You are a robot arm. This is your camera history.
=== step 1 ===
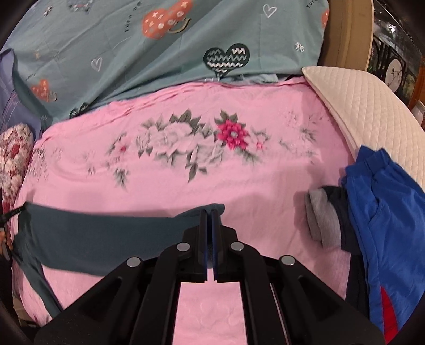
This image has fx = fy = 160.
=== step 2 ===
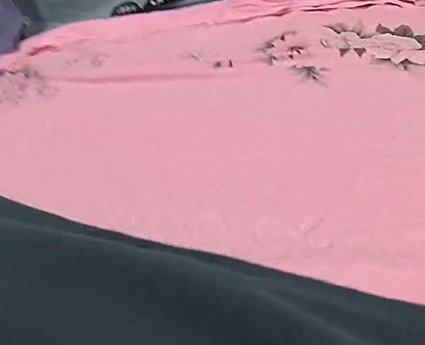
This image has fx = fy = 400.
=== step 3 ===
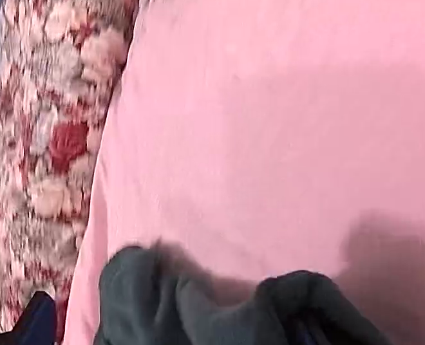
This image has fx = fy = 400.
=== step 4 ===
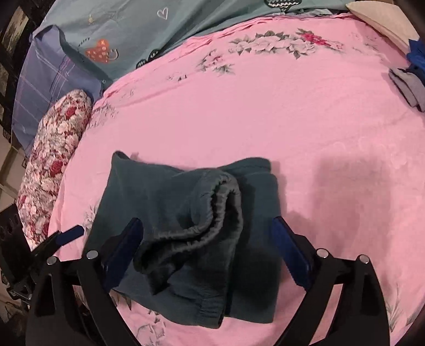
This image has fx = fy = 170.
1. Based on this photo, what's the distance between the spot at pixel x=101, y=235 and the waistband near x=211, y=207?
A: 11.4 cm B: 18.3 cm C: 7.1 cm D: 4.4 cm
B
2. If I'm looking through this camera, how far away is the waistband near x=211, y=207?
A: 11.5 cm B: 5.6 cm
A
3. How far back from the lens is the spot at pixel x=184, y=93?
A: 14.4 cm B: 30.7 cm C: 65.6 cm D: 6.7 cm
B
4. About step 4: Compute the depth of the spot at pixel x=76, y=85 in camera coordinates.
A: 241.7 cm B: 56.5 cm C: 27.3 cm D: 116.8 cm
B
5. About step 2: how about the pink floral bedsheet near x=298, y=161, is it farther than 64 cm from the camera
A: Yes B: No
B
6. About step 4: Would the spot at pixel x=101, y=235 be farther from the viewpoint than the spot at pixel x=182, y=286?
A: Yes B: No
A
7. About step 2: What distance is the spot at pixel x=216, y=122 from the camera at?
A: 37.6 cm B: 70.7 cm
A
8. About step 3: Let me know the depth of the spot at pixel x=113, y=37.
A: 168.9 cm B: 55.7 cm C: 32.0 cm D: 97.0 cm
B
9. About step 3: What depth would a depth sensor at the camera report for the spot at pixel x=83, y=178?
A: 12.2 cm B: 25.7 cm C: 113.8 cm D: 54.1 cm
D
